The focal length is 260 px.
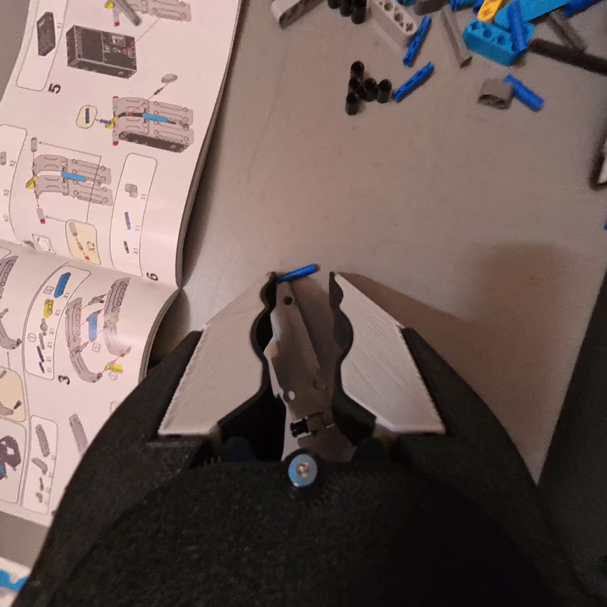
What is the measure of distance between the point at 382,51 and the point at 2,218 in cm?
24.2

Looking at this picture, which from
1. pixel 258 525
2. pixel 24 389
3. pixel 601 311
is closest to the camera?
pixel 258 525

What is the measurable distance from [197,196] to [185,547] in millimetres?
163

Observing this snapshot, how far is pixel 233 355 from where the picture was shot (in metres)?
0.083

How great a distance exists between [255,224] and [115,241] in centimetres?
8.1

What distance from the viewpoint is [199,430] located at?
6.3cm

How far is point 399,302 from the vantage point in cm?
15.3

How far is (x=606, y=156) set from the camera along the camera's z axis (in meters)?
0.122

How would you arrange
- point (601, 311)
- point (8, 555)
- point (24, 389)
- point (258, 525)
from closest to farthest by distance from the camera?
point (258, 525), point (601, 311), point (24, 389), point (8, 555)

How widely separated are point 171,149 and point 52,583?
0.172 metres

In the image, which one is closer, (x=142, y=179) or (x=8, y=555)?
(x=142, y=179)

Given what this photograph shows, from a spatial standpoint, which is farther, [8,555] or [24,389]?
[8,555]

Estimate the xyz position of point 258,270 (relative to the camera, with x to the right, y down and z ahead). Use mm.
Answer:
(-27, -20, 159)

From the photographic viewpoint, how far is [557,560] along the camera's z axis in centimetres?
4.4

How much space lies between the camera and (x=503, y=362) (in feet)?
0.491

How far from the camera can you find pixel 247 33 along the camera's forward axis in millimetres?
150

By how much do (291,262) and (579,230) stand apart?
0.160m

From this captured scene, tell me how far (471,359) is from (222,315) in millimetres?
141

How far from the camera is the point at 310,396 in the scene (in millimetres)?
134

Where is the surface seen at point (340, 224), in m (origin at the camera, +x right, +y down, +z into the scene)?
(0.022, -0.046, 0.153)

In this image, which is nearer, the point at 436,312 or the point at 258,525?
the point at 258,525

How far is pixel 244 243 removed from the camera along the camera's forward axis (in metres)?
0.159

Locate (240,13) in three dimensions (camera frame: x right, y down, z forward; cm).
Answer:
(-3.7, -16.7, 14.9)
